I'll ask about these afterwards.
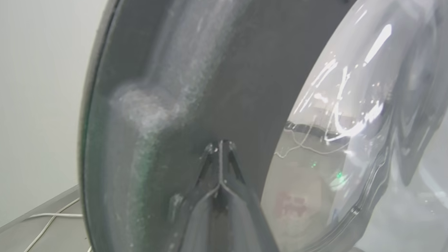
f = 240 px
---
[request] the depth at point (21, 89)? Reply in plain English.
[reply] The distance from the camera to point (21, 89) comes out to 62.2 cm.
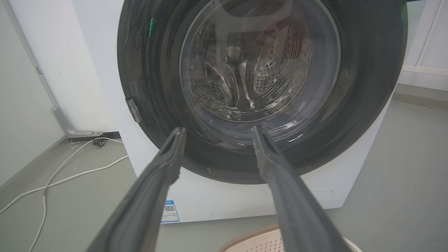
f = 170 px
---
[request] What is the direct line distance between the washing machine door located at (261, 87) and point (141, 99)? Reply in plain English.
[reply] distance from the washing machine door located at (261, 87) to point (141, 99) is roughly 25.5 cm
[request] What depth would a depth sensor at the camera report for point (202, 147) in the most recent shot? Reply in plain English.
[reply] Point (202, 147) in the most recent shot appears at a camera distance of 37.9 cm.
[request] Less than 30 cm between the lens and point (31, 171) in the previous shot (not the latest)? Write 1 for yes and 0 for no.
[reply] 0
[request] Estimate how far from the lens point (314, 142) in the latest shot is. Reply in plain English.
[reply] The camera sees point (314, 142) in the latest shot at a depth of 37.4 cm.
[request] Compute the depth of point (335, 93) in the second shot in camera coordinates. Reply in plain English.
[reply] The picture puts point (335, 93) in the second shot at a depth of 33.7 cm.
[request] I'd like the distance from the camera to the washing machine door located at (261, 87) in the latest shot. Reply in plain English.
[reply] The washing machine door located at (261, 87) in the latest shot has a depth from the camera of 39.8 cm.
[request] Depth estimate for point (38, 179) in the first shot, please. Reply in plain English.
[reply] The distance from the camera to point (38, 179) in the first shot comes out to 74.3 cm.
